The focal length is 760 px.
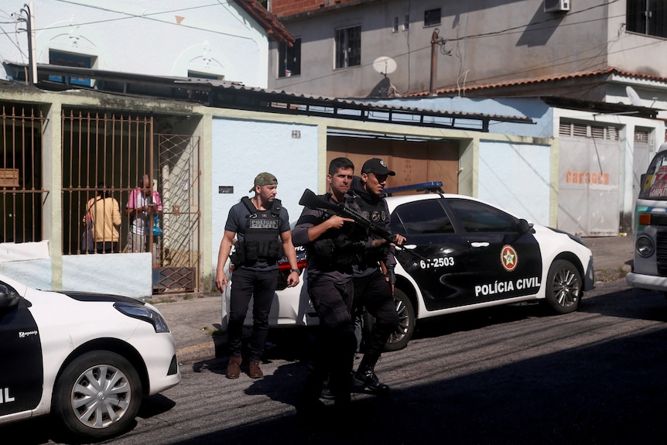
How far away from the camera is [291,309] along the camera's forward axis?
729 cm

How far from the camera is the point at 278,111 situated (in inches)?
496

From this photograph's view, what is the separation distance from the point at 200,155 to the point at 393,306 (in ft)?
19.2

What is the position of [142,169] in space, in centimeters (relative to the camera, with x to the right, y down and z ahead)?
(-294, -82, 1171)

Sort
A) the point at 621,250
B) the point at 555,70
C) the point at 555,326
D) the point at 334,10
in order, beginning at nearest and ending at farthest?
the point at 555,326 < the point at 621,250 < the point at 555,70 < the point at 334,10

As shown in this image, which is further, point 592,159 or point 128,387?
point 592,159

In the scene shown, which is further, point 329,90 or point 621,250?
point 329,90

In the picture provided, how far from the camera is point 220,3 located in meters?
16.0

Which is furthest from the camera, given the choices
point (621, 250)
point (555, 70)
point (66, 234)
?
point (555, 70)

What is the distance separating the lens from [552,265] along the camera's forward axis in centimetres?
912

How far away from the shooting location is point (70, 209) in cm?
1011

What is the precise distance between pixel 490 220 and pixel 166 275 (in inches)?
190

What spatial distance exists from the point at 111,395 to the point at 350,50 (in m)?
21.2

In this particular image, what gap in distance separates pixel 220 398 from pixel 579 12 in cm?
1740

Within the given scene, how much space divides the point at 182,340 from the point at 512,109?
39.7 feet

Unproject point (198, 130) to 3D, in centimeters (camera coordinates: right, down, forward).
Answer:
(-197, -135, 1109)

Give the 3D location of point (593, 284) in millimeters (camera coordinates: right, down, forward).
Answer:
(3302, 787, 9648)

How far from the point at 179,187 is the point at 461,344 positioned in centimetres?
534

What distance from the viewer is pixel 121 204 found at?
10.8 metres

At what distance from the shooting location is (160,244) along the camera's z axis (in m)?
11.2

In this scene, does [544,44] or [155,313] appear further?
[544,44]

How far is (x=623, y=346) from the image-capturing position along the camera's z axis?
735 centimetres

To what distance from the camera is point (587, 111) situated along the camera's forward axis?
18.1 meters
